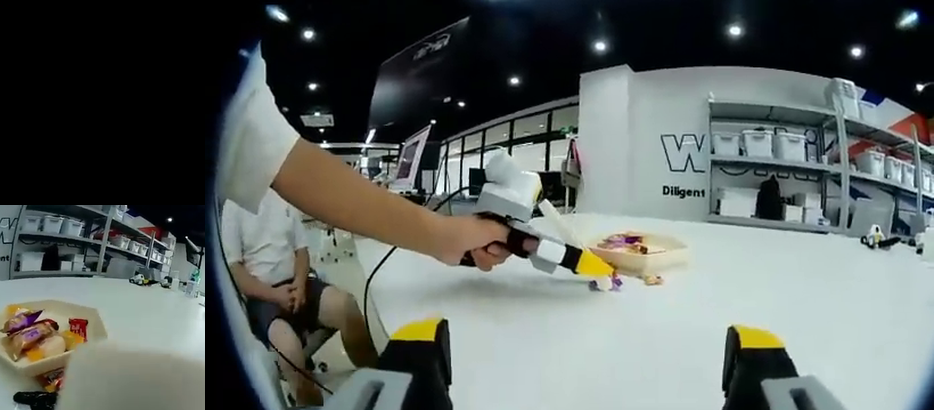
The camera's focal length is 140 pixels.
Could you estimate how far the spot at (23, 265) is from the camera?
(a) 1.03 metres
(b) 1.69 metres
b
When you look at this picture and think about how far things are from the camera, which would you say is nearer, the spot at (154, 262) or the red-wrapped snack at (52, 376)?
(a) the spot at (154, 262)
(b) the red-wrapped snack at (52, 376)
b
depth check: the tan container at (52, 363) beyond the spot at (203, 240)?
(a) No
(b) Yes
a
